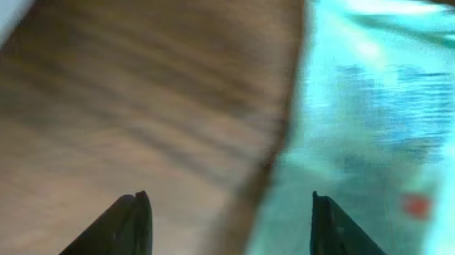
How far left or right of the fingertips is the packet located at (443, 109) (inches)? Right 2.4 in
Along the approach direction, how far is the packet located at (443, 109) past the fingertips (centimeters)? Approximately 2.7 cm
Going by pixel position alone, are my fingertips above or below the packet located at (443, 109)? Below
